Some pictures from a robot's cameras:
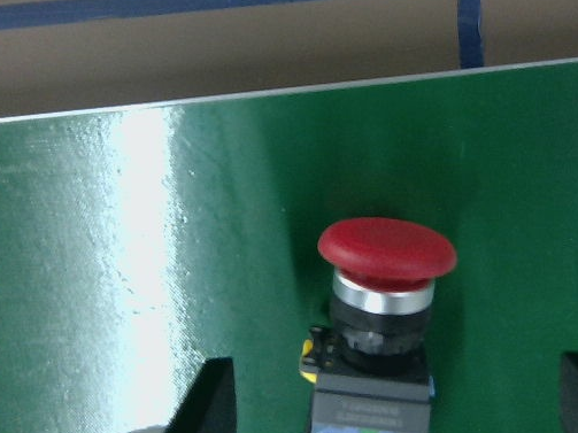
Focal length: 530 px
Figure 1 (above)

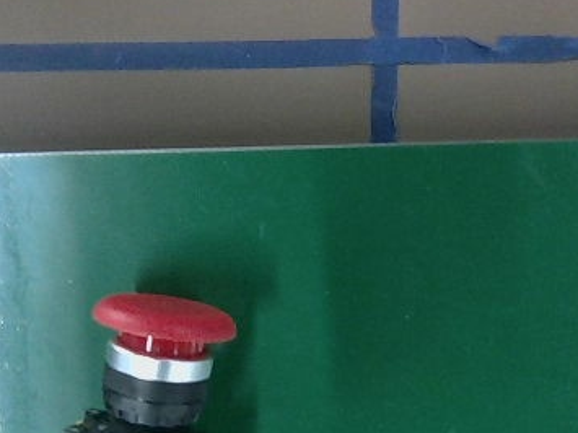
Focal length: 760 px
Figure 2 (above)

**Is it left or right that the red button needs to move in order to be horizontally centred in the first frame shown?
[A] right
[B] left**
B

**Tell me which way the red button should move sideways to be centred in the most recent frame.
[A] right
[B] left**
A

